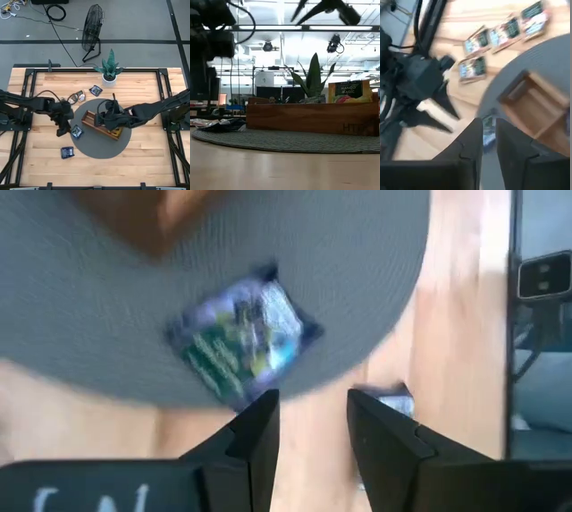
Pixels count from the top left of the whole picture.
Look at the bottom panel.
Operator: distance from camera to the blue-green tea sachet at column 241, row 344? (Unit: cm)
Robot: 16.0 cm
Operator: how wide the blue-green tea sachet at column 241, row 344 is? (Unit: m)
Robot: 0.065 m
